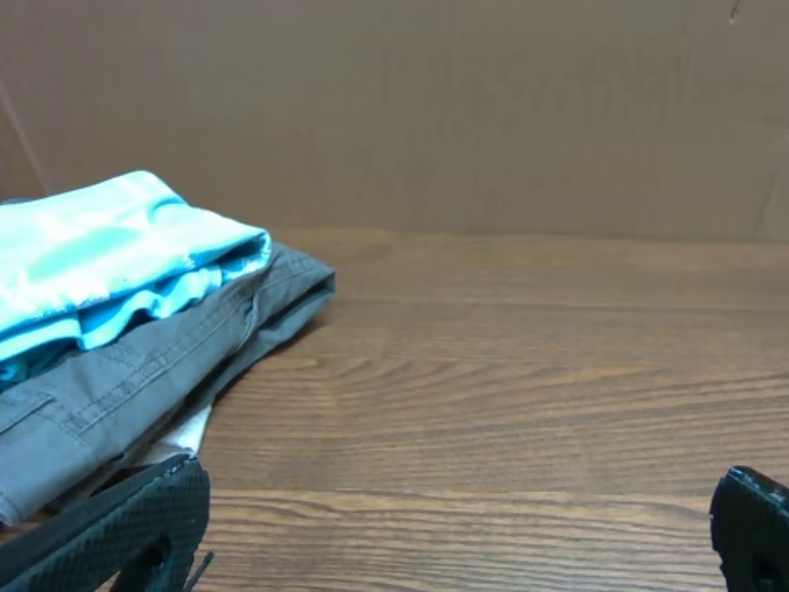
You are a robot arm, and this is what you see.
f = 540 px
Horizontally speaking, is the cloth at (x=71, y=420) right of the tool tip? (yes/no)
no
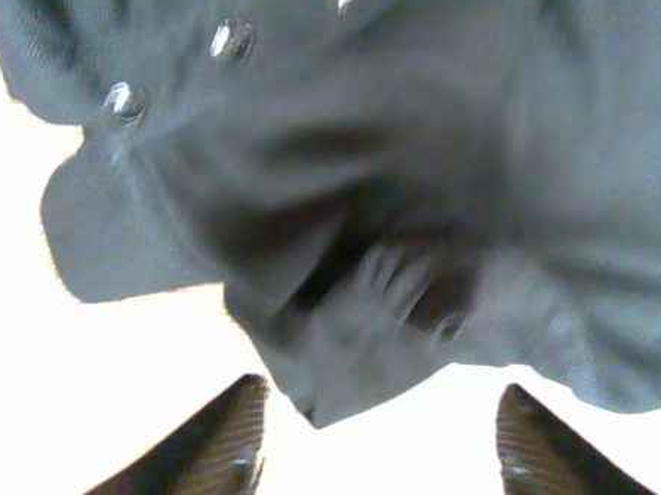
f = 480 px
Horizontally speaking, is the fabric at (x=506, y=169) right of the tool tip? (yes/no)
yes
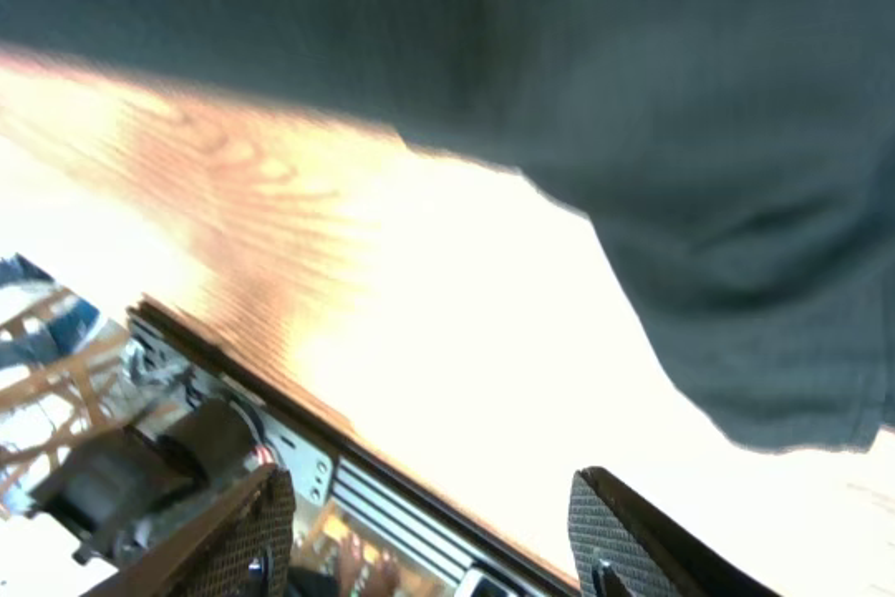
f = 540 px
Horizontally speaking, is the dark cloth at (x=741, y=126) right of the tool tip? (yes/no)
yes
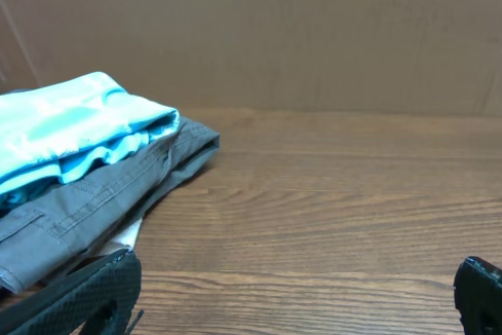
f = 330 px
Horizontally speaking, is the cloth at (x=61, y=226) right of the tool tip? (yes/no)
no
